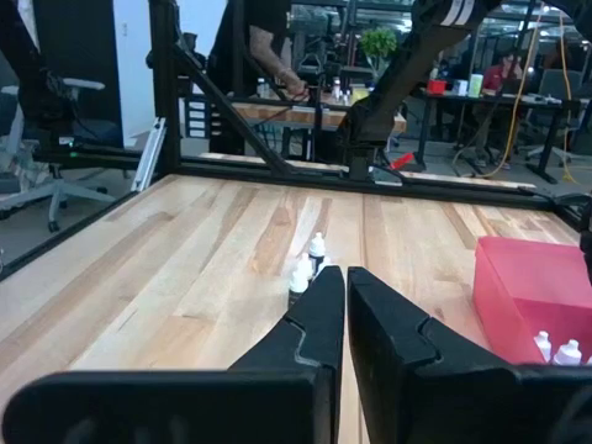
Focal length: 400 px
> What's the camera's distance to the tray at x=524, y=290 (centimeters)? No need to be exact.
43 cm
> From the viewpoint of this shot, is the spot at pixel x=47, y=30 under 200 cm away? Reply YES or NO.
NO
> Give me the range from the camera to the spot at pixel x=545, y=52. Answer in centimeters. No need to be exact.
338 cm
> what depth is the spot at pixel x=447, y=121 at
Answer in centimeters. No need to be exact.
371 cm
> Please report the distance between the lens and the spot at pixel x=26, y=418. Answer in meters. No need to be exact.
0.03 m
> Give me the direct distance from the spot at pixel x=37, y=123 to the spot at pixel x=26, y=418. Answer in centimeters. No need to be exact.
99 cm
